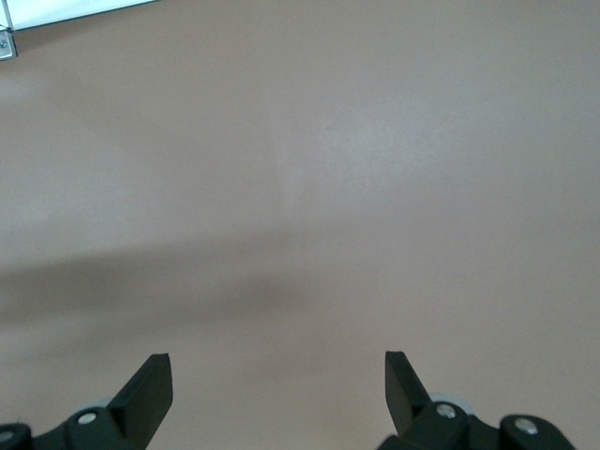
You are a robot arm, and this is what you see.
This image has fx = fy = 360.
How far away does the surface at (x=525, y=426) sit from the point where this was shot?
3.7 in
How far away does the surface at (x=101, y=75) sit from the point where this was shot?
23.8 in
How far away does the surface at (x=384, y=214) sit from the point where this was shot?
23.9 in
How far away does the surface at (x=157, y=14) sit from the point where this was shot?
23.2 in
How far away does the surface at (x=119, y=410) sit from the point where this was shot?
4.5 in
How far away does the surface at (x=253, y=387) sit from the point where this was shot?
25.8 in
